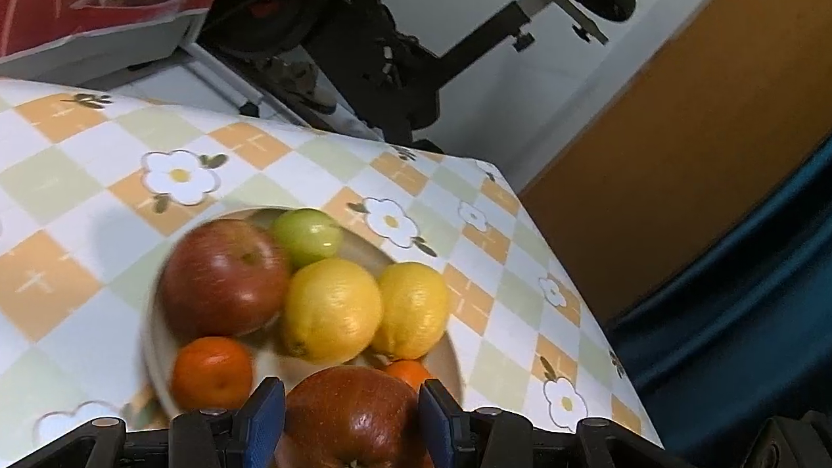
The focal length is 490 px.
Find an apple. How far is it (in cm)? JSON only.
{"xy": [226, 276], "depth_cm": 22.4}
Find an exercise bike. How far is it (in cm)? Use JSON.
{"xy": [277, 3], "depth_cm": 112.5}
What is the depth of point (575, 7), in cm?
87.0
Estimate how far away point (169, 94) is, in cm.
114.0
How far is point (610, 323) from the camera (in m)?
0.886
